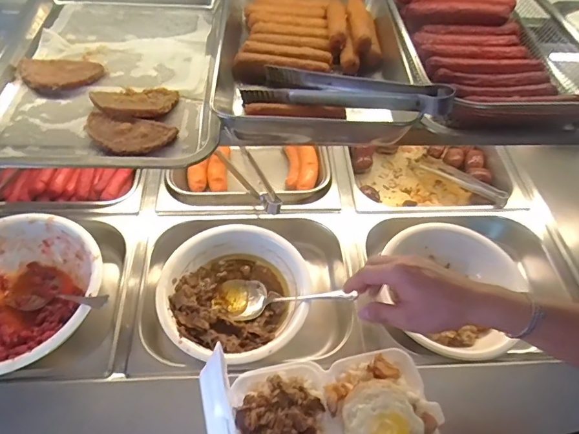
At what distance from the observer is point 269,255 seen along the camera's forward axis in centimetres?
68.5

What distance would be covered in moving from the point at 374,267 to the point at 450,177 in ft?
1.412

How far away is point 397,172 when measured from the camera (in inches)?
33.76

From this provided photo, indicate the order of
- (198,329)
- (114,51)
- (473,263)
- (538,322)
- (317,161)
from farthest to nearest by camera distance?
(317,161) > (473,263) > (198,329) > (114,51) > (538,322)

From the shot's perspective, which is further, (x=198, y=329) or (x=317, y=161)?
(x=317, y=161)

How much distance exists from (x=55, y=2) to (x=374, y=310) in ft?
1.830

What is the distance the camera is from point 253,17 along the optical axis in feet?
1.798

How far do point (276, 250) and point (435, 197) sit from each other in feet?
1.156

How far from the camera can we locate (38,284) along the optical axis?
0.657 m

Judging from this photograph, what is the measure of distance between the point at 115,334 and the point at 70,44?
0.380m

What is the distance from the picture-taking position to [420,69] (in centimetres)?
44.1

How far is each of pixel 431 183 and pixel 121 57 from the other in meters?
0.603

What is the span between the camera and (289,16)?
54.5 cm

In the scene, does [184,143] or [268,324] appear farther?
[268,324]

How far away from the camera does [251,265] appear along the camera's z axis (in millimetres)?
689

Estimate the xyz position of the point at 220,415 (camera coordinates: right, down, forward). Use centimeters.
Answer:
(-6.0, 17.4, 37.4)

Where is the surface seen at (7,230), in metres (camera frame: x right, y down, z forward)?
(-0.437, 0.022, 0.660)

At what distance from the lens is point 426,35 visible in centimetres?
53.0

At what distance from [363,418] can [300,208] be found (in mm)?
350

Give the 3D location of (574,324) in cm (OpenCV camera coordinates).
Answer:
(25.7, 9.7, 38.4)

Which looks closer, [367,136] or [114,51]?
[367,136]

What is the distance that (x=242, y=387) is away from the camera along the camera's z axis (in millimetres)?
497

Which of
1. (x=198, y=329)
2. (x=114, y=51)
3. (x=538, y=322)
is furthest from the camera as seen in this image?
(x=198, y=329)
